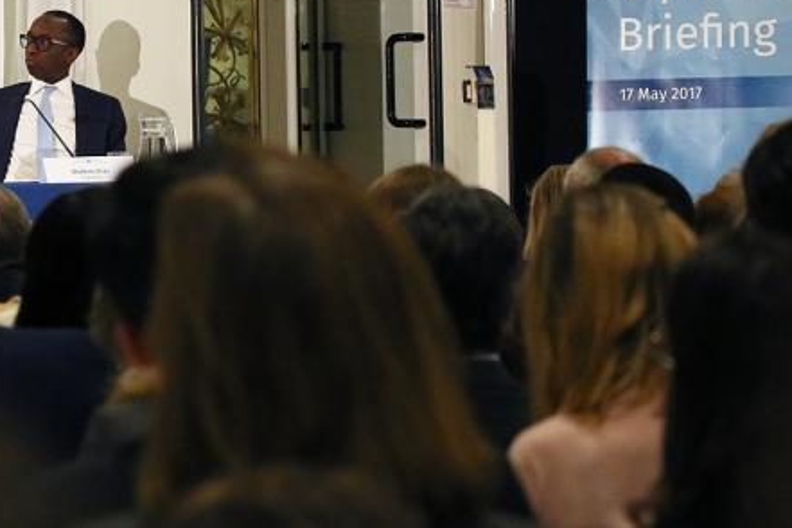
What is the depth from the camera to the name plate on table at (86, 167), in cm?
1241.4
